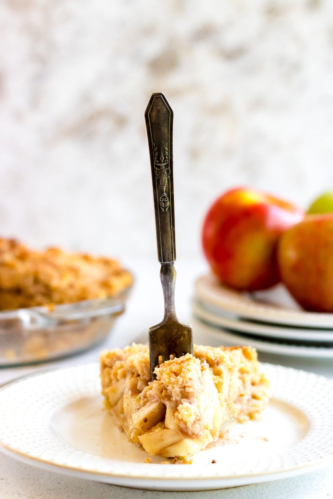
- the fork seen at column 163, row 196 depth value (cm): 43.6
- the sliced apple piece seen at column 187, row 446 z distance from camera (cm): 41.2
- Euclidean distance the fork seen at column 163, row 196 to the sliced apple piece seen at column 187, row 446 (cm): 13.2
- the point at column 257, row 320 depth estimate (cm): 62.0
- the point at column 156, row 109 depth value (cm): 42.7
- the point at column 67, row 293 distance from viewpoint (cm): 65.1
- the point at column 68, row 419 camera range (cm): 47.3
